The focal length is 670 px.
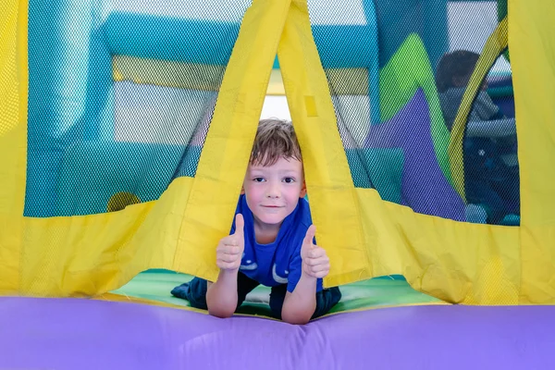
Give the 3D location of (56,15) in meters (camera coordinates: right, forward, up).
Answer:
(-0.46, 1.39, 0.35)

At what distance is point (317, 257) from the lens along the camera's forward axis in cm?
122

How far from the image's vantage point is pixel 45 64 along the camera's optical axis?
139 centimetres

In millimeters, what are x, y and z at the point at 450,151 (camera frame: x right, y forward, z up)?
(370, 1436, 72)

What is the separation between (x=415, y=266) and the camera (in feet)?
4.48

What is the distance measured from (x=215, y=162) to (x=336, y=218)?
0.85 ft

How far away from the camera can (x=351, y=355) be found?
111cm

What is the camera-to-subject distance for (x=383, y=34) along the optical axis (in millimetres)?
1431

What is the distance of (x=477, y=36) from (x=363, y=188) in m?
0.43

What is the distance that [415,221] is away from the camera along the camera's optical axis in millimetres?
1403

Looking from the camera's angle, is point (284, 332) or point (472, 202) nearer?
point (284, 332)

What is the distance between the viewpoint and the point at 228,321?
119cm

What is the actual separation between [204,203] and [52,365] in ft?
1.30

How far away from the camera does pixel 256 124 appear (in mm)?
1278

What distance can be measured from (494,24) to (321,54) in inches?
15.9

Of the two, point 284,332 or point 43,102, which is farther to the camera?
point 43,102

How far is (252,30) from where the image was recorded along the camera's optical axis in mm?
1305

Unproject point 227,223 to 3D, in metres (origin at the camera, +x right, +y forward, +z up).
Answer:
(-0.10, 1.27, -0.07)

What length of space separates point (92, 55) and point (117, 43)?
0.25 ft

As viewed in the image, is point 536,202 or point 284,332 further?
point 536,202

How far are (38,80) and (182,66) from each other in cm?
31
